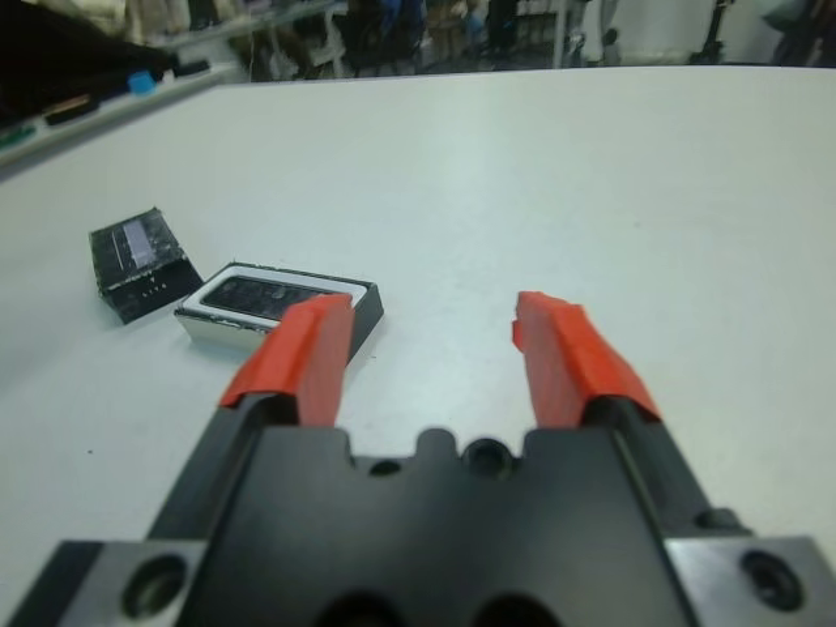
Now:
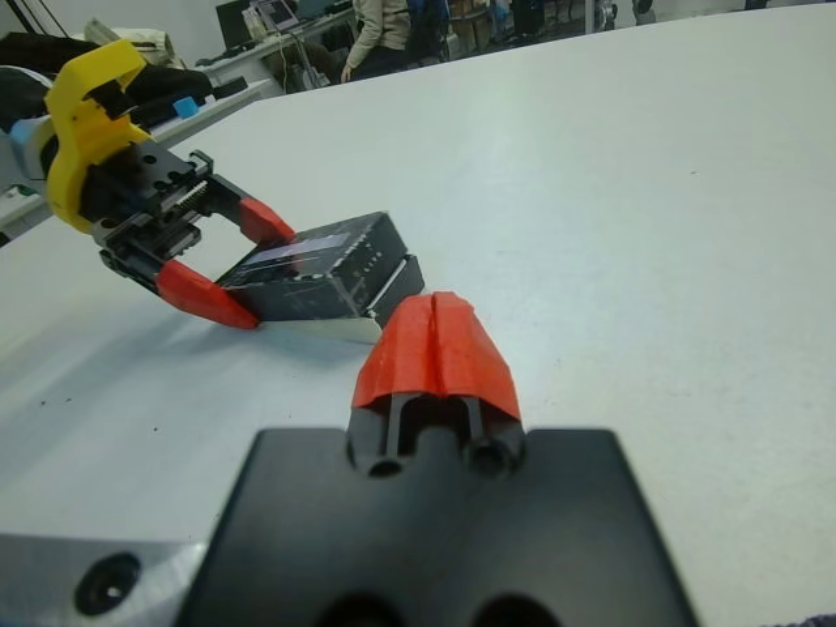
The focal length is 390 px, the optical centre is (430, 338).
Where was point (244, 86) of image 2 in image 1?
[207, 68]
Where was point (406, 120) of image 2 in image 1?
[375, 132]
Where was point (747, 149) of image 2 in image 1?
[687, 205]
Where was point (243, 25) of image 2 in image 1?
[211, 3]
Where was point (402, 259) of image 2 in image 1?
[363, 287]
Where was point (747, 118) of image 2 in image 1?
[690, 174]
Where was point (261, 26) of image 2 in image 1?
[231, 6]
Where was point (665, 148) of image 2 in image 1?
[615, 195]
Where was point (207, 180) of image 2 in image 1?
moved
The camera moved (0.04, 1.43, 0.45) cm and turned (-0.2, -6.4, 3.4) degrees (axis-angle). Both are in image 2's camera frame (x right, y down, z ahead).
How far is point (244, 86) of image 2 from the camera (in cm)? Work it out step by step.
Same point in image 1: (207, 68)
Lens distortion: small
With the camera's turn undone = (207, 68) rotated by (0.2, 6.4, -3.4) degrees = (247, 93)
Disparity in y = 93 - 86 = 7 px, too small to triangulate
Depth by eye ~ 98.6 cm
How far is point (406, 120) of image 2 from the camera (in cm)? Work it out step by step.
Same point in image 1: (375, 132)
Lens distortion: small
With the camera's turn undone = (375, 132) rotated by (0.2, 6.4, -3.4) degrees = (407, 135)
Disparity in y = 135 - 120 = 15 px
Pixels from centre = 135 - 338 = -203 px
Depth = (focal length * move down - pixels from centre * move ahead) / disparity = (390 * 1.43 - (-203) * 0.45) / 15 = (557.7 - (-91.35)) / 15 = 649.05 / 15 = 43.3 cm
